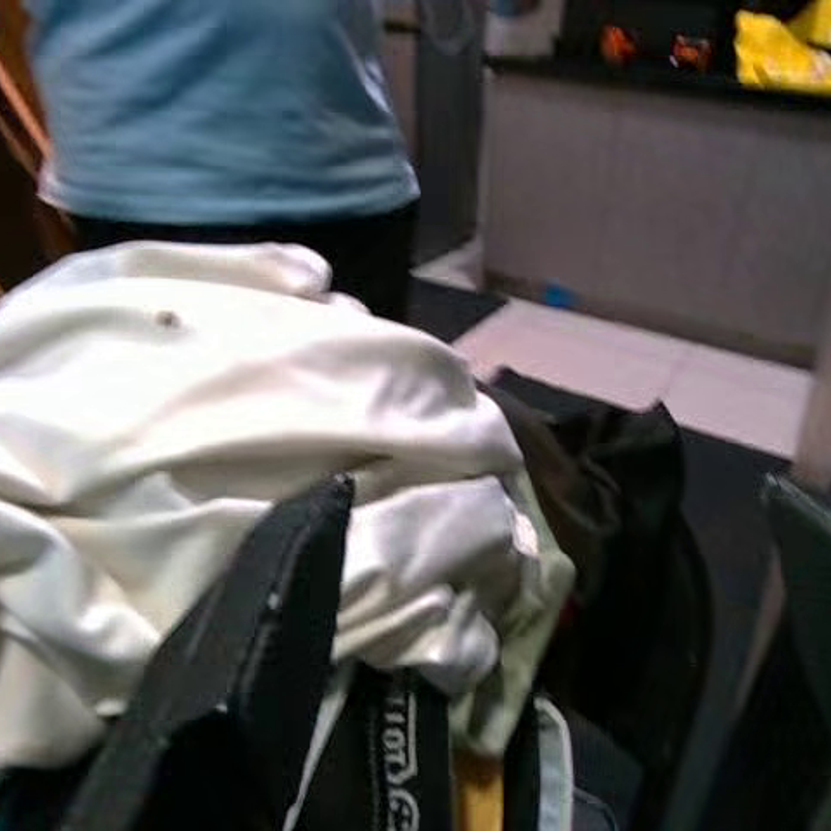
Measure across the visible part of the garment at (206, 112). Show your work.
Actual span ≈ 34.2 cm
Edges: (47, 112), (392, 112)
Span in pixels = 392 - 47 = 345 px
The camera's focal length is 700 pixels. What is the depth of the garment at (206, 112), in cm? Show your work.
Distance from the camera = focal length * actual span / span in pixels = 700 * 34.2 / 345 = 69.4 cm
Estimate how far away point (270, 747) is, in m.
0.074
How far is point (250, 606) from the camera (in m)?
0.077
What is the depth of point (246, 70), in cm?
66.6
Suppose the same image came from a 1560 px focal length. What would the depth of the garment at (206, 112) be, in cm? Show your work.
Distance from the camera = focal length * actual span / span in pixels = 1560 * 34.2 / 345 = 154.6 cm
